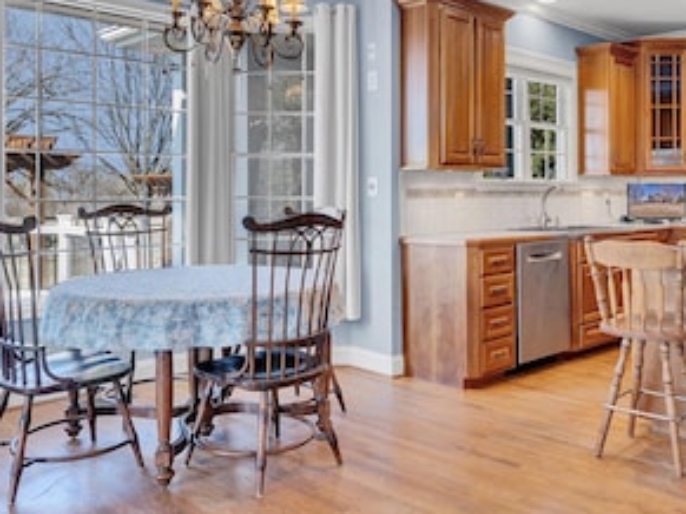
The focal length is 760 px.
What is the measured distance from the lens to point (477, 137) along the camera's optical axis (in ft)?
16.5

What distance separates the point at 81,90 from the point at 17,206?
2.51ft

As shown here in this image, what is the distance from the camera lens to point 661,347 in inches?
129

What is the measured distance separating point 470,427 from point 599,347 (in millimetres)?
2182

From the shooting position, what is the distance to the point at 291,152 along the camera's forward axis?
515cm

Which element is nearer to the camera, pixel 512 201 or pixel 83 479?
pixel 83 479

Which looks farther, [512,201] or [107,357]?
[512,201]

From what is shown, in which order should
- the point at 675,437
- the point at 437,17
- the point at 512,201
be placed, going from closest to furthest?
the point at 675,437 → the point at 437,17 → the point at 512,201

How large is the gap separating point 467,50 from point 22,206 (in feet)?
9.37

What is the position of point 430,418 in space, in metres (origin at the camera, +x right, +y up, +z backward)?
(0.47, -0.83, -4.02)

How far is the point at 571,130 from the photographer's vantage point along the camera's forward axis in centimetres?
643

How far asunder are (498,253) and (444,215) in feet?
2.37

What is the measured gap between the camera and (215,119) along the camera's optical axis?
16.0 ft

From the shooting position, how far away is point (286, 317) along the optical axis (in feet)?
10.2

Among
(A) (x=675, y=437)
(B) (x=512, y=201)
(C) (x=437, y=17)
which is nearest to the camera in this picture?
(A) (x=675, y=437)

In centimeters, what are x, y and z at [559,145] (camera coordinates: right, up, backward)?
(190, 98, -642)

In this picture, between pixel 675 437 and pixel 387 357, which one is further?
pixel 387 357

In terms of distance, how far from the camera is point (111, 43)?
4674mm

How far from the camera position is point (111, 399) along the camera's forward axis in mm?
4192

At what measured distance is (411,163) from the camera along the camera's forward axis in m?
4.84

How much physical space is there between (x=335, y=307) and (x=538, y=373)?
2124 mm

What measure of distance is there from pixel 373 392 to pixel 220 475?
1.42 meters

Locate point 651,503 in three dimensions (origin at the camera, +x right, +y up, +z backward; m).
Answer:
(1.16, -0.91, -2.84)
